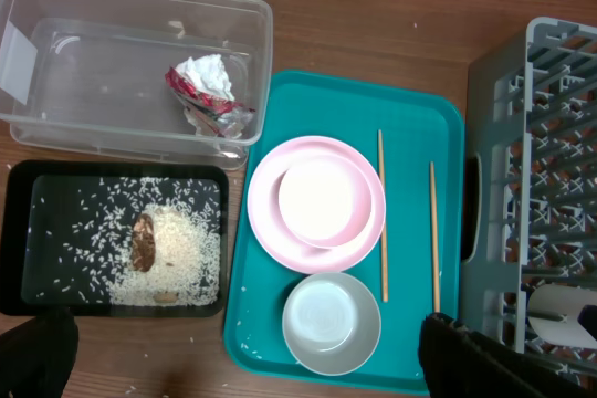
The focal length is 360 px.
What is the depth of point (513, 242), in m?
0.43
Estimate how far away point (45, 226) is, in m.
0.46
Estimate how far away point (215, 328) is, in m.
0.46
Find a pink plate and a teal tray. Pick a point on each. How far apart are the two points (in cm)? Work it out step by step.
Pink plate: pixel (306, 259), depth ≈ 47.0 cm
Teal tray: pixel (338, 108), depth ≈ 52.5 cm
Difference across the image ≈ 21.8 cm
Depth difference = 52.5 - 47.0 = 5.5 cm
Distance = √(difference across the image² + depth difference²) = √(21.8² + 5.5²) = 22.5 cm
